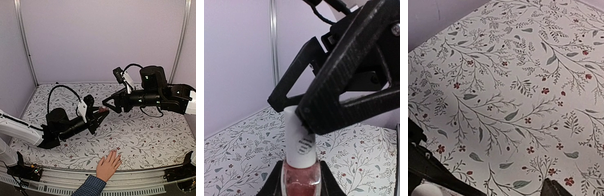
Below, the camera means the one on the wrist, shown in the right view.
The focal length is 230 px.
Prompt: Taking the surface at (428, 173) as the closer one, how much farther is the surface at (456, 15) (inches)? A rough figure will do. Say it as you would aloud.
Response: twenty-four inches

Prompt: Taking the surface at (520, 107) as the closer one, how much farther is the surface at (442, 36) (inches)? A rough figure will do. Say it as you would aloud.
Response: seven inches

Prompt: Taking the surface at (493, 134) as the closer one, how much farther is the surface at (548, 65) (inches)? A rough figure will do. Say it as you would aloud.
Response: three inches

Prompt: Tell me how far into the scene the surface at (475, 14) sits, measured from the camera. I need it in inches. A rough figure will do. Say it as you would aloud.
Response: twenty-seven inches

